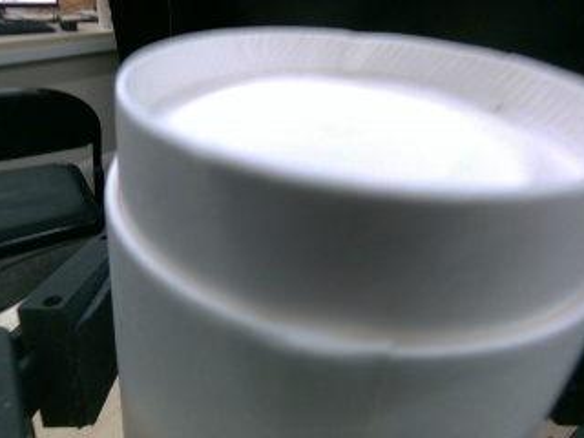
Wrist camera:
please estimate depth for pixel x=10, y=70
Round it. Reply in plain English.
Looks like 4 ft.

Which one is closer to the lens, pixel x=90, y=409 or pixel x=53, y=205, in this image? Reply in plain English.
I'd say pixel x=90, y=409.

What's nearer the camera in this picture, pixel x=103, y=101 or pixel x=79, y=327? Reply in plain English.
Pixel x=79, y=327 is closer.

